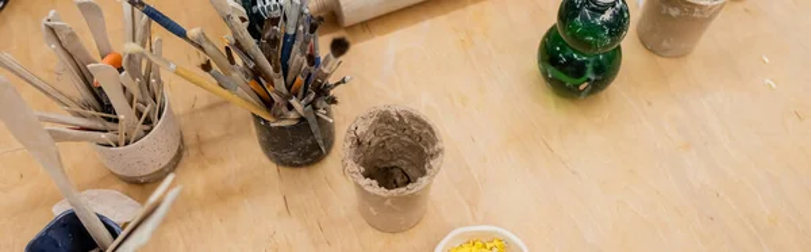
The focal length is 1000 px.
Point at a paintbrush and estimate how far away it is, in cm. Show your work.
Position in the image: (200, 81)
Endpoints: (125, 45), (275, 119)
Span in the image = sqrt((275 - 125)**2 + (119 - 45)**2) = 167 px
True span ~ 13.7 cm
Distance from the camera = focal length * true span / span in the image = 1000 * 13.7 / 167 = 82.0 cm
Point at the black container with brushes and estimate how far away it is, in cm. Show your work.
Position in the image: (302, 130)
Endpoints: (280, 164), (348, 42)
Span in the image = sqrt((348 - 280)**2 + (164 - 42)**2) = 140 px
True span ~ 13.1 cm
Distance from the camera = focal length * true span / span in the image = 1000 * 13.1 / 140 = 93.6 cm
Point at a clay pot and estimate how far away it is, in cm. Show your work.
Position in the image: (392, 165)
Endpoints: (392, 106), (392, 232)
Span in the image = 232 - 106 = 126 px
True span ~ 11.4 cm
Distance from the camera = focal length * true span / span in the image = 1000 * 11.4 / 126 = 90.5 cm
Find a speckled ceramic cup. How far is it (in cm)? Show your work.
Position in the image: (148, 152)
Endpoints: (112, 172), (179, 133)
Span in the image = sqrt((179 - 112)**2 + (172 - 133)**2) = 78 px
True span ~ 7.1 cm
Distance from the camera = focal length * true span / span in the image = 1000 * 7.1 / 78 = 91.0 cm
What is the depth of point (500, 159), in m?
0.987
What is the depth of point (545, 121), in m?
1.018
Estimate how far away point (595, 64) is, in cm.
98.8
